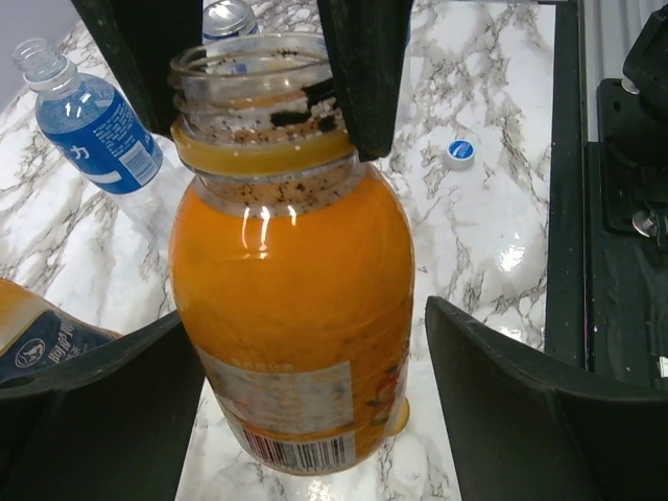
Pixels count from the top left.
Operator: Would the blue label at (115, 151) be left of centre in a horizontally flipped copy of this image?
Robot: no
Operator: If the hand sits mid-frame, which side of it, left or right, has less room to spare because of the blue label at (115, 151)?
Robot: left
